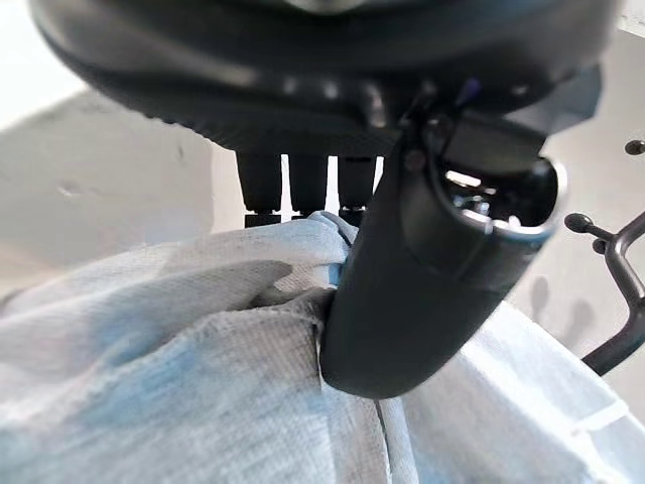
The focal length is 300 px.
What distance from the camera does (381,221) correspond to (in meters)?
0.062

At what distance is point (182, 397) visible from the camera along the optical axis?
79 millimetres

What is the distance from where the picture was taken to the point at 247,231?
3.89 inches

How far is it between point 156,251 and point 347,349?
2.64 inches

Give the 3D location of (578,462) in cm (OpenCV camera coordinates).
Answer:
(8.5, 7.3, 10.6)

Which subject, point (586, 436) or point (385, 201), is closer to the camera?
point (385, 201)

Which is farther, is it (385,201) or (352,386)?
(352,386)

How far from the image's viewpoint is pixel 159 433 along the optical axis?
77 millimetres

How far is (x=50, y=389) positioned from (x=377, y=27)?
4.17 inches

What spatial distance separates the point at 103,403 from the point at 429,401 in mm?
102

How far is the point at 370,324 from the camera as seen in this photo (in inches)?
2.90

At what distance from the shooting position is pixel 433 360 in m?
0.077

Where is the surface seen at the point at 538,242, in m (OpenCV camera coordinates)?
(0.037, -0.002, 0.056)

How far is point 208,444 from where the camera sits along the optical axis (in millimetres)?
78

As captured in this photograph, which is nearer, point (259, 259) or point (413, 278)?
point (413, 278)

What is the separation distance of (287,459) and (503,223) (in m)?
0.079

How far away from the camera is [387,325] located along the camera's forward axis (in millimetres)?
72

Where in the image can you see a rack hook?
(630, 279)
